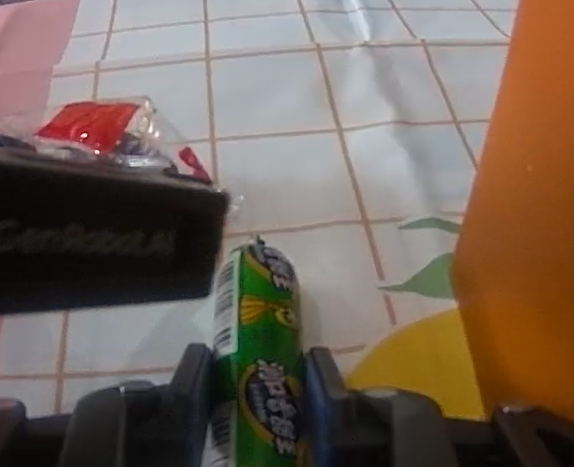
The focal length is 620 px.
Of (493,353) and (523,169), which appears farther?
(493,353)

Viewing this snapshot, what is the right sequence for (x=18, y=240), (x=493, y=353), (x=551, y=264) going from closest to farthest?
(x=18, y=240) → (x=551, y=264) → (x=493, y=353)

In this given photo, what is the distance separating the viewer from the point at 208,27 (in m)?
0.293

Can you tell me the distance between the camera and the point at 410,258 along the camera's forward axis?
198 millimetres

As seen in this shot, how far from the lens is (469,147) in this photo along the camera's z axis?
0.763 ft

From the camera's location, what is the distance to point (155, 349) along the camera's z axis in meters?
0.175

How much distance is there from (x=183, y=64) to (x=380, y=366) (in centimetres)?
16.6

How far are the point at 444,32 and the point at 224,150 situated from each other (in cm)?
13.4

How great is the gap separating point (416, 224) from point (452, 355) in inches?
2.01

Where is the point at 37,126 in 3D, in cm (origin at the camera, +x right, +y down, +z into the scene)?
(-10.2, -4.4, 24.2)

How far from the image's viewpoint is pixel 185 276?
0.108 meters

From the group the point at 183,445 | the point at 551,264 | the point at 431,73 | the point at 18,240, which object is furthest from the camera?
the point at 431,73

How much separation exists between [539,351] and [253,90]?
0.167m

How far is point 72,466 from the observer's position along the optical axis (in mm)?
77

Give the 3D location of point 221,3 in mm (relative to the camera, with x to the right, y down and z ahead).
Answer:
(-33, -118, 308)

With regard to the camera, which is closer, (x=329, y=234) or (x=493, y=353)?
(x=493, y=353)

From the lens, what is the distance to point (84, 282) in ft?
0.294

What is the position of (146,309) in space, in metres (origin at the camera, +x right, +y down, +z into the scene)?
(-0.042, 0.023, 0.184)

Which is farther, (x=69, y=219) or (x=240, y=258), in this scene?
(x=240, y=258)

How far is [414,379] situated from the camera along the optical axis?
169mm

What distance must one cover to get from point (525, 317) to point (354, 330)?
0.057 metres

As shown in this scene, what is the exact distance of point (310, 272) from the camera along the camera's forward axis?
194mm

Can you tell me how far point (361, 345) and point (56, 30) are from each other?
228mm
